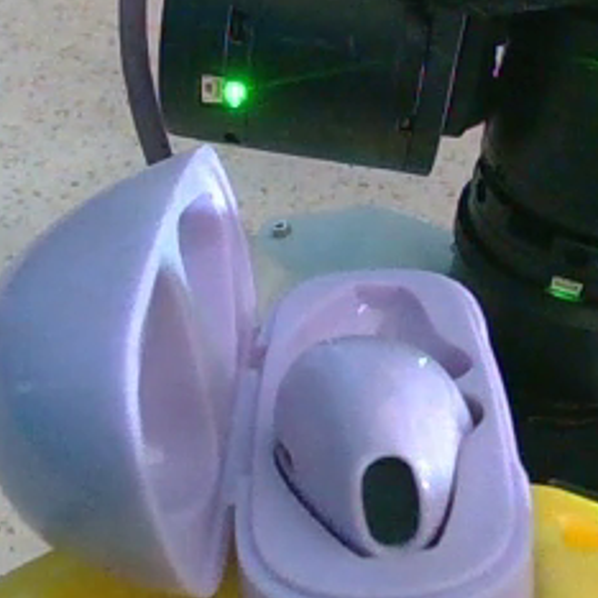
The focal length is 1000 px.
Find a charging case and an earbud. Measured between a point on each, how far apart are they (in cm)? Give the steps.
Charging case: at (129, 369), depth ≈ 5.7 cm
Earbud: at (371, 420), depth ≈ 6.2 cm
Gap across the image ≈ 1.4 cm
Depth gap = 6.2 − 5.7 = 0.5 cm
Straight-line distance = √(gap across the image² + depth gap²) = √(1.4² + 0.5²) = 1.5 cm
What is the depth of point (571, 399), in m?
0.241
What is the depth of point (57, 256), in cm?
6.7
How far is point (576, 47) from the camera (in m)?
0.195
